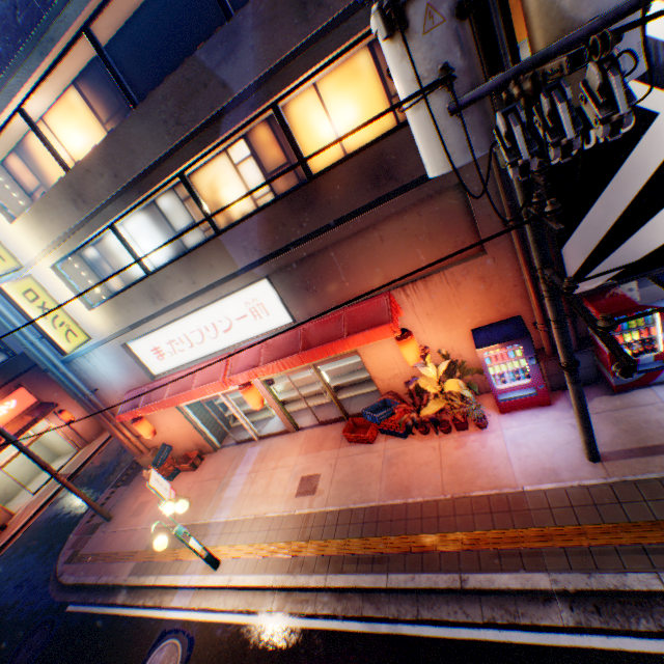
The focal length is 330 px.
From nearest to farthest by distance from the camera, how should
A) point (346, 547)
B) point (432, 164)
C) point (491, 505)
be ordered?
point (432, 164)
point (491, 505)
point (346, 547)

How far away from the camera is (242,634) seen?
7.03m

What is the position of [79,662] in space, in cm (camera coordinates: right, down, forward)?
(-640, 837, 841)

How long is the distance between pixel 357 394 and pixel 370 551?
5386 millimetres

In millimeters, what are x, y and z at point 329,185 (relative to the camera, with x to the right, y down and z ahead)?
(-55, -3132, 7082)

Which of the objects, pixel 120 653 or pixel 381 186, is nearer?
pixel 381 186

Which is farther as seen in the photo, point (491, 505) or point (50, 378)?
point (50, 378)

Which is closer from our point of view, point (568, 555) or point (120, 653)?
point (568, 555)

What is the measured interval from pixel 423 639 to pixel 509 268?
7102 mm

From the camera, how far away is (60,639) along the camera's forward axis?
9.32 m

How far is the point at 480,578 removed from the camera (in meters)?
5.66

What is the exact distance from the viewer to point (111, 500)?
13992 millimetres

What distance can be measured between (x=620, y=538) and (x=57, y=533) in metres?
19.5

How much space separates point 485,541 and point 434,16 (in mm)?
7583

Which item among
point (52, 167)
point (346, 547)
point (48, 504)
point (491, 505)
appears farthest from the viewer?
point (48, 504)

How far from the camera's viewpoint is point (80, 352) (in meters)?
11.7

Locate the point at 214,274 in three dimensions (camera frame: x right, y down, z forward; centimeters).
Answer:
(-315, -154, 887)

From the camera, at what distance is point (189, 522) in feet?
34.3

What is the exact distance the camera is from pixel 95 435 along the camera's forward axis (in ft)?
71.5

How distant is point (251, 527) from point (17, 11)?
12678mm

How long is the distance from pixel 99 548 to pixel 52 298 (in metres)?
8.75

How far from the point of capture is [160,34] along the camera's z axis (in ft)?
23.7

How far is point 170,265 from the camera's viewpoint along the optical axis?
29.6ft
